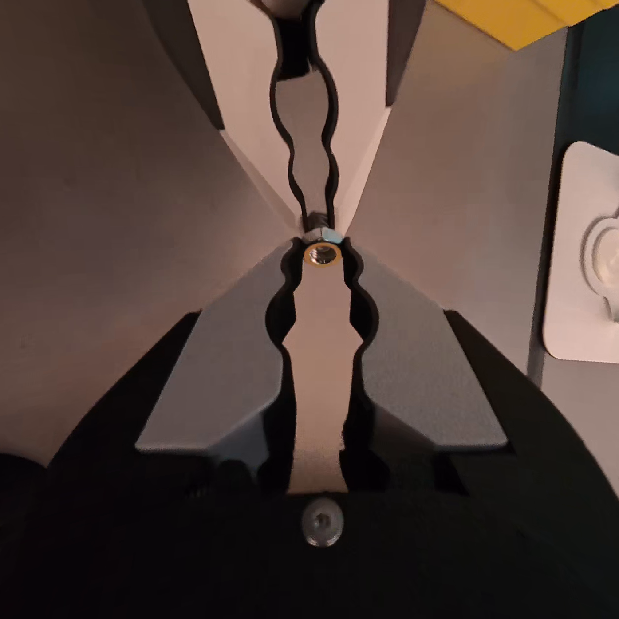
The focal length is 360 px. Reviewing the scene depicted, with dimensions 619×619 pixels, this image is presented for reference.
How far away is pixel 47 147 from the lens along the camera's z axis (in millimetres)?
204

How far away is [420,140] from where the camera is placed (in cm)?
28.1

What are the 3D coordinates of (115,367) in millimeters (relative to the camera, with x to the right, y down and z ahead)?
(-118, 33, 233)

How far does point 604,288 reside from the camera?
366 mm

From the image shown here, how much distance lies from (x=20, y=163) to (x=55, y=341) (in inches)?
4.02

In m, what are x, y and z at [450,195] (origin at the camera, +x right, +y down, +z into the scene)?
(0.125, -0.102, 0.298)

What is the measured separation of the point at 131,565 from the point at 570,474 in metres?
0.067

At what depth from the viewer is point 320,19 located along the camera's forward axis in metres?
0.107

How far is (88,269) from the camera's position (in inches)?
8.66

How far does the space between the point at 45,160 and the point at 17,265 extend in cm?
6.2

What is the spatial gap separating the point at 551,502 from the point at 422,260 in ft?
0.845

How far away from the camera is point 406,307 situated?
0.095 meters

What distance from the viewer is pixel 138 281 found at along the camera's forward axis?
23.0 cm

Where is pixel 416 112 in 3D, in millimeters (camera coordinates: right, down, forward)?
(90, -166, 277)

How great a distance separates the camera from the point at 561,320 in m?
0.355

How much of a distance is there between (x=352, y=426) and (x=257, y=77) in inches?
9.74

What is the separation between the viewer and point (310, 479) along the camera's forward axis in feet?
0.939

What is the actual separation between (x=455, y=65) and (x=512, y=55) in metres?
0.071
